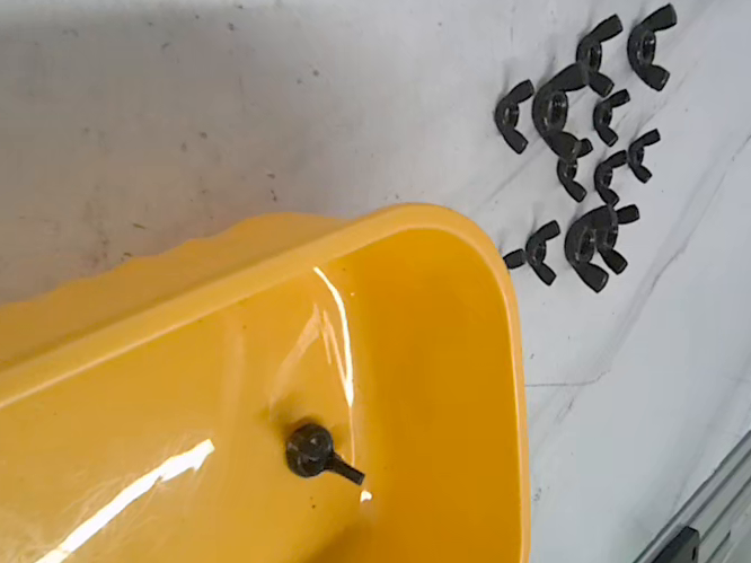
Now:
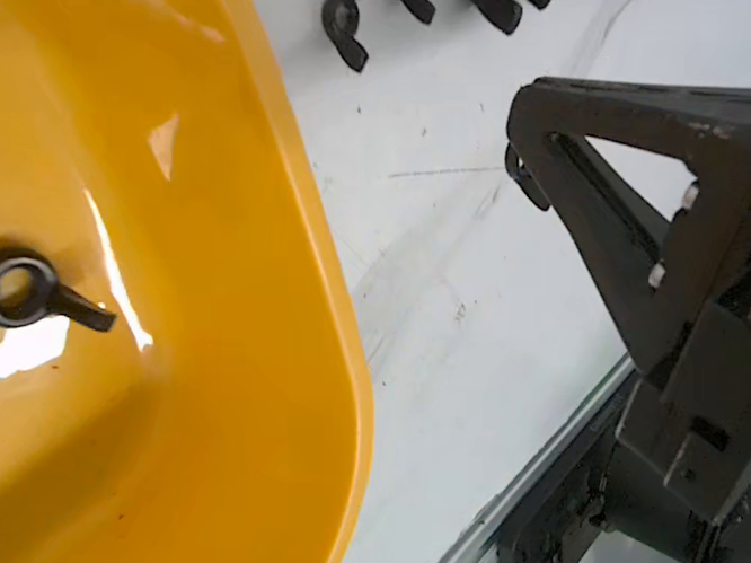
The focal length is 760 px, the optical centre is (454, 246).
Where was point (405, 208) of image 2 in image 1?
hidden
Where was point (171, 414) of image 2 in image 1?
[374, 549]
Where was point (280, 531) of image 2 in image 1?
out of view
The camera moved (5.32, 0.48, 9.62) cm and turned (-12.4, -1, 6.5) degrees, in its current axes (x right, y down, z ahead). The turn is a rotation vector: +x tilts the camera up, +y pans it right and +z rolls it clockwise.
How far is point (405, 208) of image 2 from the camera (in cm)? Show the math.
Same point in image 1: hidden, so can't triangulate
Estimated depth ~ 27.2 cm
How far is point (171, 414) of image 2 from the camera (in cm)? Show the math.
Same point in image 1: (374, 549)
Lens distortion: small, but non-square pixels can throw off triangulation
Estimated depth ~ 18.8 cm
